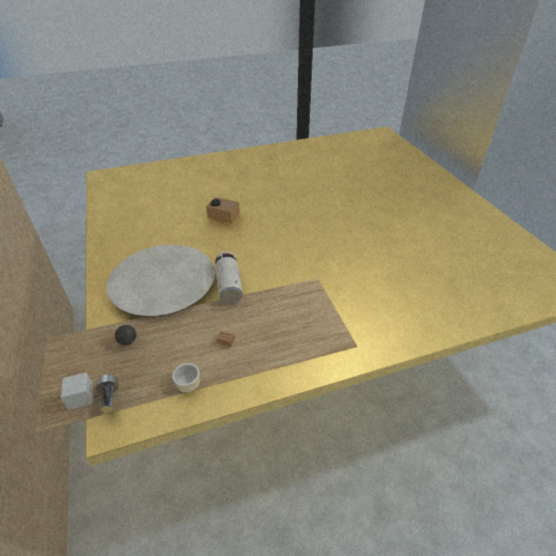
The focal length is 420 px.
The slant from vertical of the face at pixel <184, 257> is 76 degrees.
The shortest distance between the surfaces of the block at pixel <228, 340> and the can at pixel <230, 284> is 8.5 centimeters.
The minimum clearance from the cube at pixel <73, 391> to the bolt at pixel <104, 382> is 1.1 centimeters.
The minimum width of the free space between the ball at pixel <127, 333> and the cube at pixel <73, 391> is 9.1 centimeters.
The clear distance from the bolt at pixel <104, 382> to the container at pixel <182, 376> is 10.0 centimeters.
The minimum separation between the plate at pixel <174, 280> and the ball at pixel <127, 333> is 4.1 centimeters.
